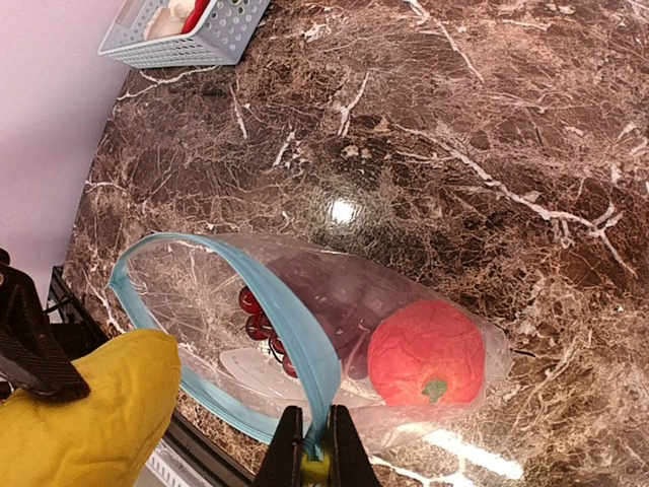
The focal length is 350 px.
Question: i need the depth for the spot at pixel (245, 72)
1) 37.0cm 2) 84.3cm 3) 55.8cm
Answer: 1

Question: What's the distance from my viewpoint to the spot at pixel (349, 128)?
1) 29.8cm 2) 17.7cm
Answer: 1

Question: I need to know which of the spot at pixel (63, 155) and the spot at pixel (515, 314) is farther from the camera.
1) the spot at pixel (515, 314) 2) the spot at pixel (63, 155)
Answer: 2

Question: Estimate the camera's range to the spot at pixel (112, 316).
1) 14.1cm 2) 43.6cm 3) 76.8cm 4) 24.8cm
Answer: 2

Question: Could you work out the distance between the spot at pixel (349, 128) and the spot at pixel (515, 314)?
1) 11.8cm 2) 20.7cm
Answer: 2

